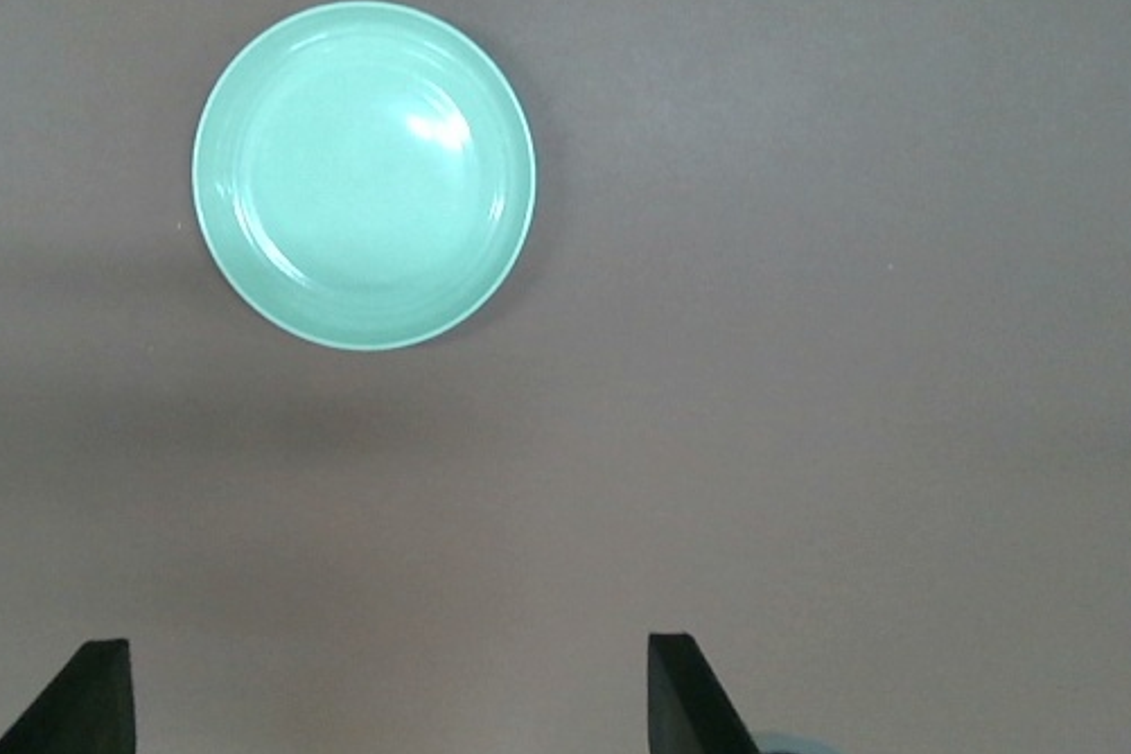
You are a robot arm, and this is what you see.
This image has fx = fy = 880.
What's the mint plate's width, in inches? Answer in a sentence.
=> I'd put it at 7.9 inches.
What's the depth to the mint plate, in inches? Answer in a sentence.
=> I'd say 20.5 inches.
